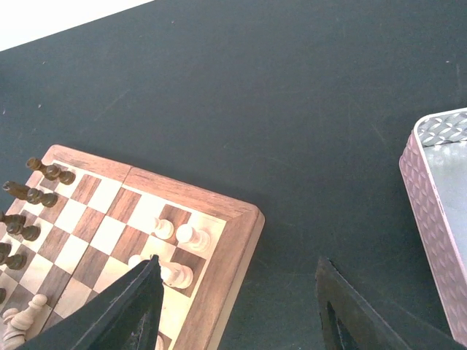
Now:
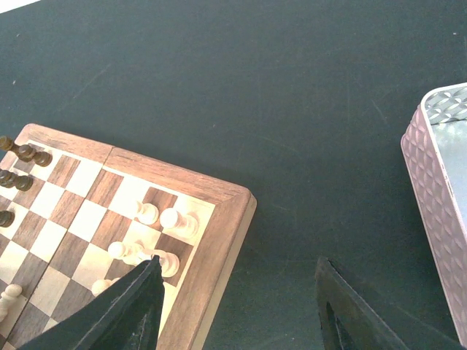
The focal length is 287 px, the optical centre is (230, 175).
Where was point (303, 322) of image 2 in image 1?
[309, 332]
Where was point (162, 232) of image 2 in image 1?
[177, 246]
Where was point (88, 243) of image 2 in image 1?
[108, 256]
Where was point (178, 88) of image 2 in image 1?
[191, 112]
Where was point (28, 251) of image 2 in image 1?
[53, 263]
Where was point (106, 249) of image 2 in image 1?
[125, 262]
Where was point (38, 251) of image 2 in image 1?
[62, 263]
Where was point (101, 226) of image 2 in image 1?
[121, 240]
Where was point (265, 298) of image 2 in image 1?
[273, 309]
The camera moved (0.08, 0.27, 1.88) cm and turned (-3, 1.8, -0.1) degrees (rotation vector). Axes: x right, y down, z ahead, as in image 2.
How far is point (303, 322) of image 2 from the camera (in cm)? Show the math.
Same point in image 1: (309, 332)
Lens distortion: small
Corrected for the turn = (309, 332) rotated by (3, -1.8, 0.1) degrees = (297, 312)
Disparity in y = 312 - 322 = -10 px
Pixels from centre = 312 - 175 = 137 px
Depth = (focal length * move down - pixels from centre * move ahead) / disparity = (287 * 0.27 - 137 * 1.88) / (-10) = (77.49 - 257.56) / (-10) = -180.07 / (-10) = 18.0 cm
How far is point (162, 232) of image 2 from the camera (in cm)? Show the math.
Same point in image 1: (177, 246)
Lens distortion: small
Corrected for the turn = (177, 246) rotated by (3, -1.8, 0.1) degrees = (168, 231)
Disparity in x = 168 - 162 = 6 px, too small to triangulate
Depth by eye: about 21.8 cm
